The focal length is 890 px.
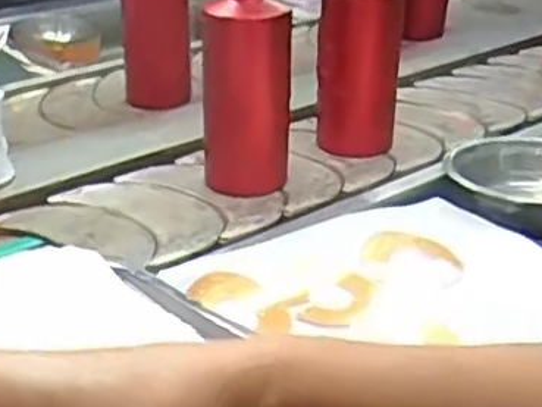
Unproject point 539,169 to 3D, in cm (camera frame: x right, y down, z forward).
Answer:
(26.7, -3.3, 91.4)

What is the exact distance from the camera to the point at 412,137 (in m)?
1.039

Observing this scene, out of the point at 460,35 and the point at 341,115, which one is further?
the point at 460,35

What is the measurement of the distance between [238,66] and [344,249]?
20.1 cm

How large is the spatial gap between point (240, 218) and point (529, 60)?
2.147ft

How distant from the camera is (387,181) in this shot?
87.5 cm

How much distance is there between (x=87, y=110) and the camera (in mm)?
1146

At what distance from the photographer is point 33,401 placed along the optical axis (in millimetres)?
197

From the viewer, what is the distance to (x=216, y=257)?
0.720m

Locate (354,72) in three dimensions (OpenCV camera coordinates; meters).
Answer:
(0.089, -0.140, 0.969)

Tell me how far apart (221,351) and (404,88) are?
974 mm

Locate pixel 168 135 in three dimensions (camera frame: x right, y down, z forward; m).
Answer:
(-0.116, -0.076, 0.996)

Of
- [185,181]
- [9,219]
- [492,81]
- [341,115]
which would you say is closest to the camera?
[9,219]

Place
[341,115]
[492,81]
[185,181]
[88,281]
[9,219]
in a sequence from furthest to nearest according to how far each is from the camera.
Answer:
[492,81], [341,115], [185,181], [9,219], [88,281]

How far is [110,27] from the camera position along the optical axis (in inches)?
61.01

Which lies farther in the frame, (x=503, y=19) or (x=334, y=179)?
(x=503, y=19)

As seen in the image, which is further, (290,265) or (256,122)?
(256,122)

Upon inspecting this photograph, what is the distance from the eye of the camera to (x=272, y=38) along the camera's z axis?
2.622 ft

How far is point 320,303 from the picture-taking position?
0.709 metres

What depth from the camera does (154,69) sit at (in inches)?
47.25

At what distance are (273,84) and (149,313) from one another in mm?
295

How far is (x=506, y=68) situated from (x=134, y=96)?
0.532m

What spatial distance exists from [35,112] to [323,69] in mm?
357
